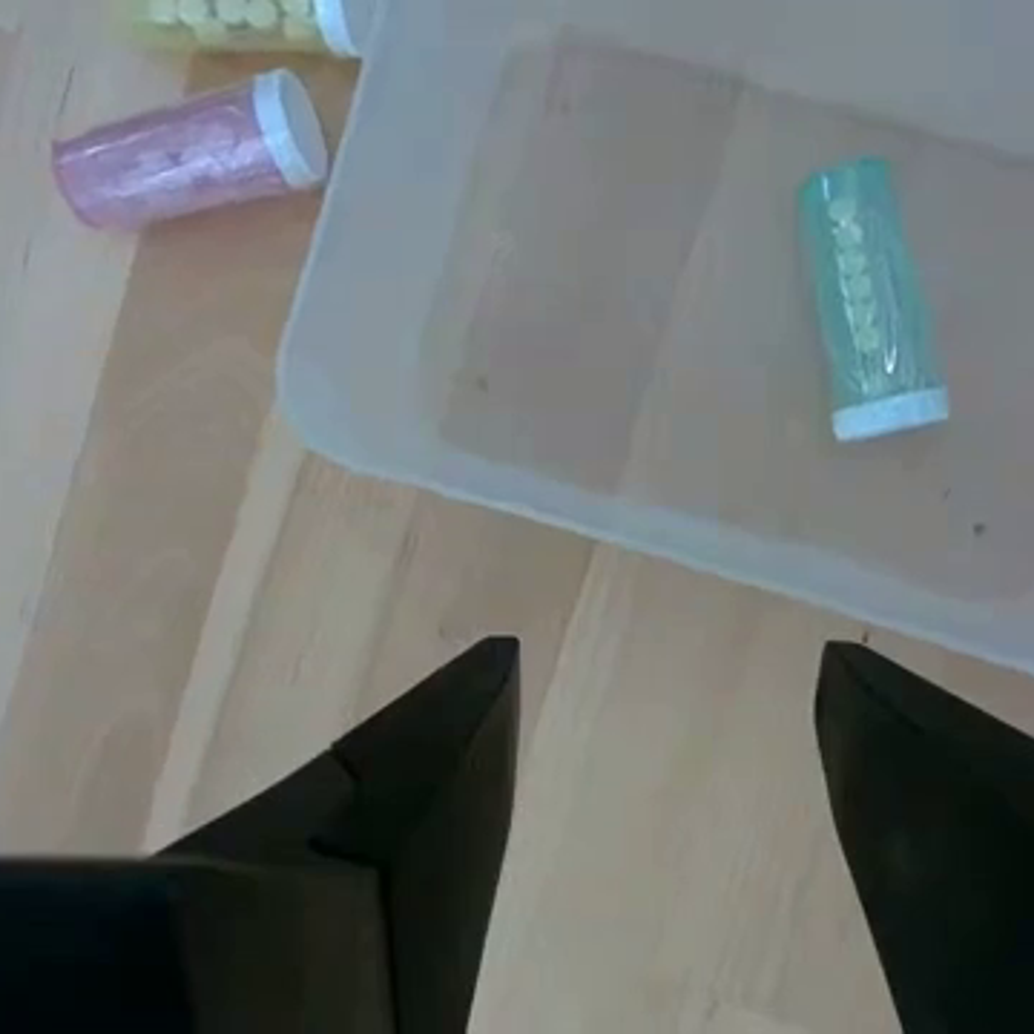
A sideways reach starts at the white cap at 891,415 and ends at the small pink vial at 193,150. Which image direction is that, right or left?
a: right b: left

b: left

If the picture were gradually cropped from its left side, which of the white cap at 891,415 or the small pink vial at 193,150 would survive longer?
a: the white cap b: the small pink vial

a: the white cap

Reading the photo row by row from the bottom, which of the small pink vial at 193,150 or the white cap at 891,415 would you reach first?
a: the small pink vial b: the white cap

b: the white cap

